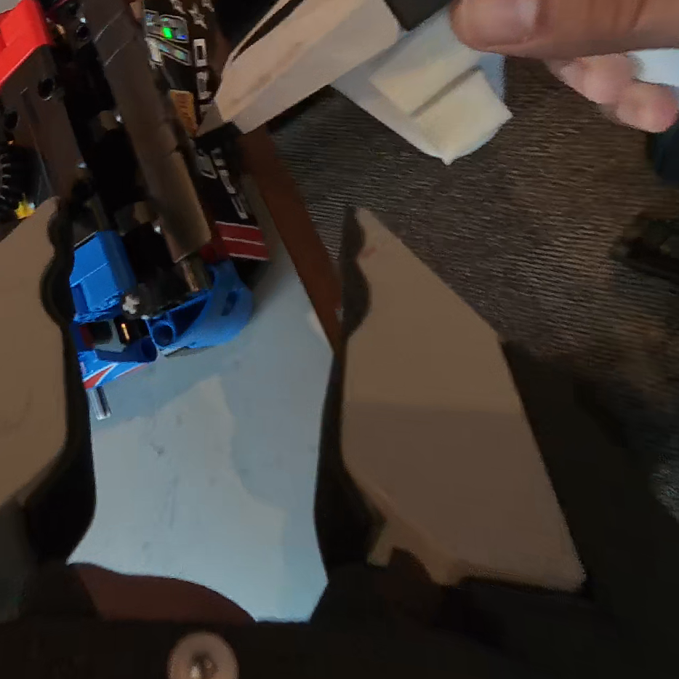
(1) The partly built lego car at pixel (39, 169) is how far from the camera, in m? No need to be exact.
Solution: Around 0.14 metres
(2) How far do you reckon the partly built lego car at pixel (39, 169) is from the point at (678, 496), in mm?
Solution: Around 807 millimetres
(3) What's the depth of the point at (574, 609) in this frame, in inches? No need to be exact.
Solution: Around 3 inches
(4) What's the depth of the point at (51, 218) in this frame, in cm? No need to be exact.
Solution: Around 11 centimetres
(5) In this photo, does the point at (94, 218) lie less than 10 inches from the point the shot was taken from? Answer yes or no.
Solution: Yes
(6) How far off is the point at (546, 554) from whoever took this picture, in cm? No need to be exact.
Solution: Around 7 centimetres
